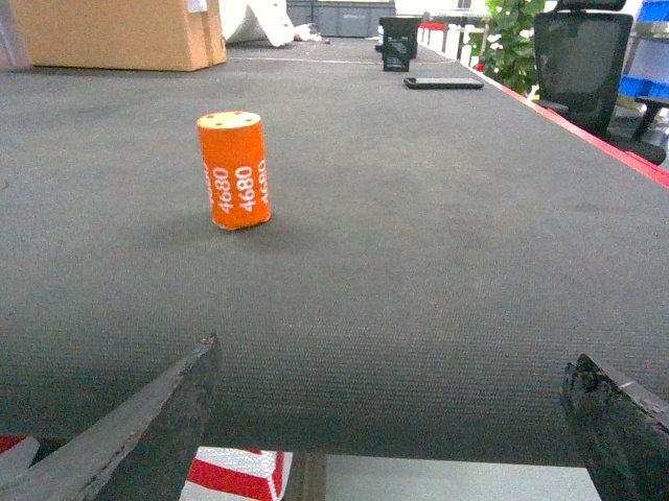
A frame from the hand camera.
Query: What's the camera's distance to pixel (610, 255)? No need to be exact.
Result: about 31 cm
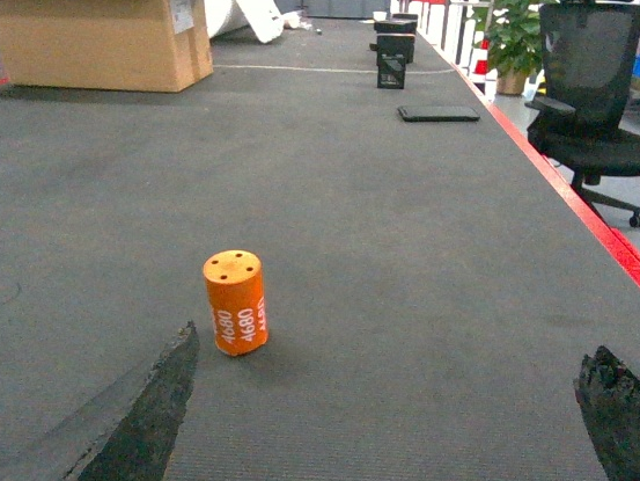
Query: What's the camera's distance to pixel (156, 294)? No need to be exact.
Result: about 47 cm
